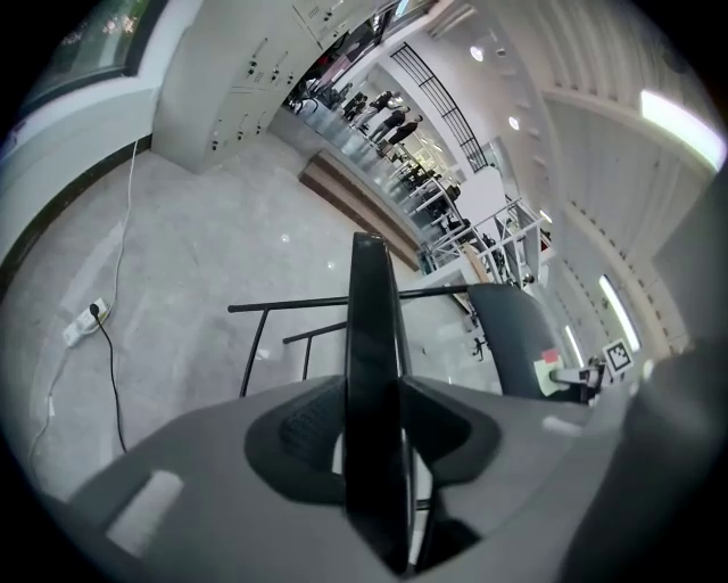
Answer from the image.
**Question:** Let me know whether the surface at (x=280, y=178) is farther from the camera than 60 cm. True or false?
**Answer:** True

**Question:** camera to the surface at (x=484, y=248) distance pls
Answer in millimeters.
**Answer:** I'd say 2287 mm.

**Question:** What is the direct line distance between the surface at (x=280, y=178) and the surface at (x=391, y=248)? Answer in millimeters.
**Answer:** Estimated: 1344 mm.

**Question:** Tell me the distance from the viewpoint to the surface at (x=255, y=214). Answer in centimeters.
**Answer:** Close to 84.4 cm.

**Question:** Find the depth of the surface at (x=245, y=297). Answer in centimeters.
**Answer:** Estimated at 64.7 cm.

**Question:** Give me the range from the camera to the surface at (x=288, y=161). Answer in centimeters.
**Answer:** It's 130.7 cm away.

